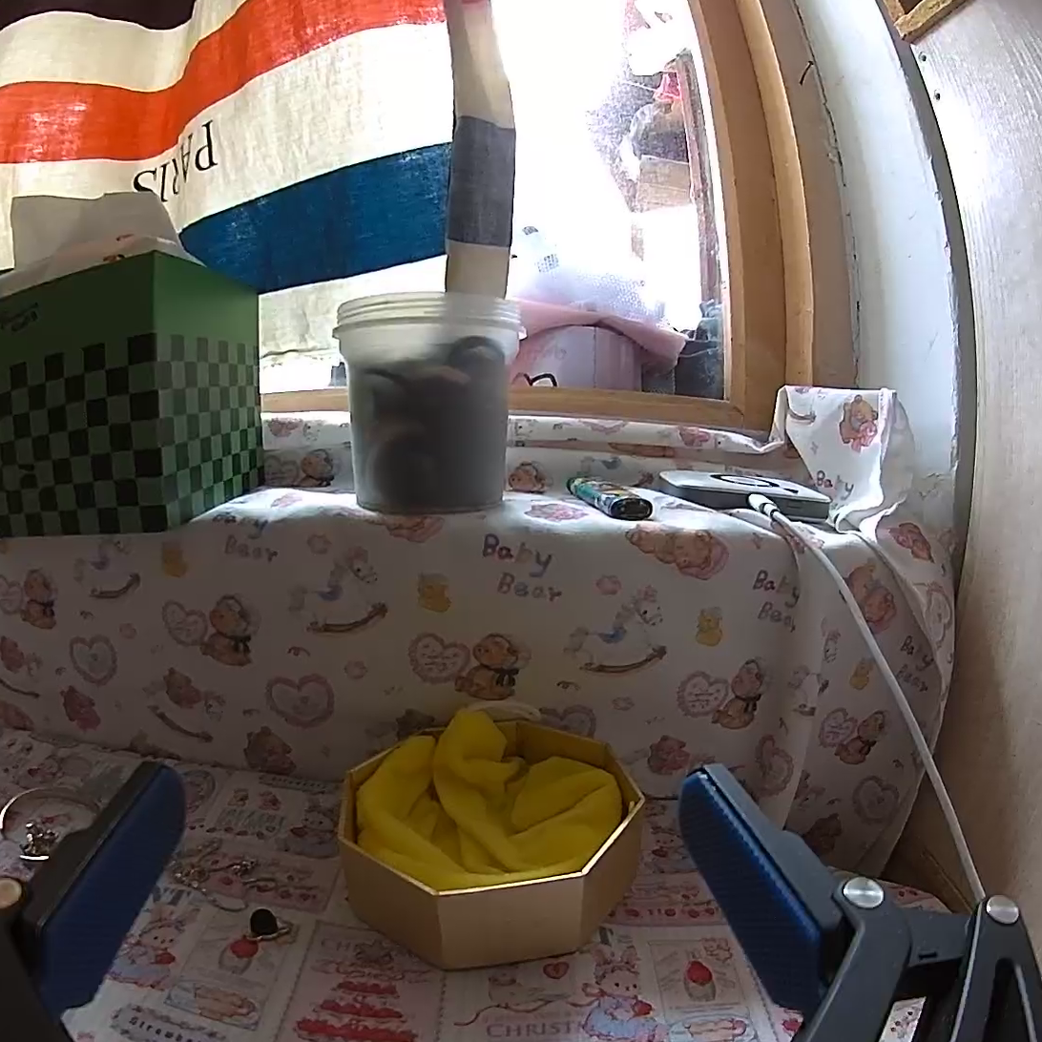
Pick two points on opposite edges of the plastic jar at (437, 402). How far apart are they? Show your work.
Actual size ≈ 7.5 cm
Edges: (349, 406), (507, 399)
Size in the image = √((507 - 349)² + (406 - 399)²) = 158 px
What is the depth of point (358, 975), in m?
0.177
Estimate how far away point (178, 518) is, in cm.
25.5
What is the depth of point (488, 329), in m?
0.246
